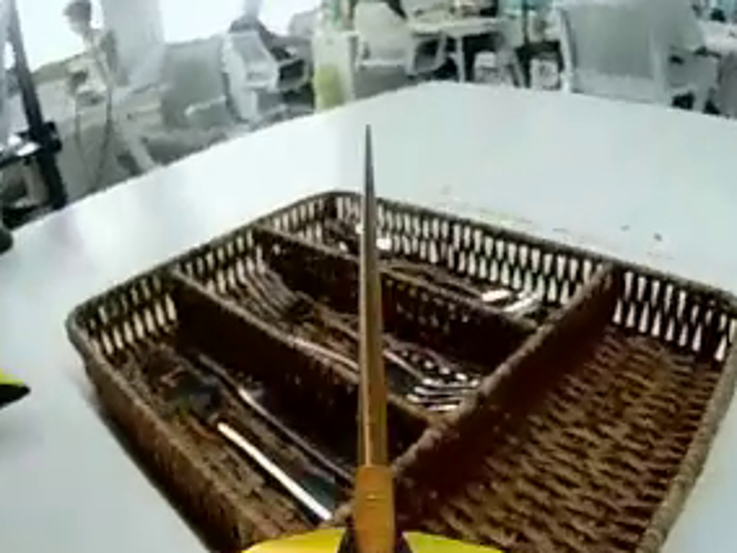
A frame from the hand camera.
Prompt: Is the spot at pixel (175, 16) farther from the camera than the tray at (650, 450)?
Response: yes

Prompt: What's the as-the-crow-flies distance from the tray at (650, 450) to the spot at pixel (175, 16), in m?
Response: 4.633 m

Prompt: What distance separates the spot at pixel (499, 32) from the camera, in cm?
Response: 384.9 cm

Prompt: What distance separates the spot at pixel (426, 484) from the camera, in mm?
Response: 214 mm

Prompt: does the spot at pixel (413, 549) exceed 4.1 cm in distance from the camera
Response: yes

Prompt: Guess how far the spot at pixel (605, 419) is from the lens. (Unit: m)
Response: 0.258 m

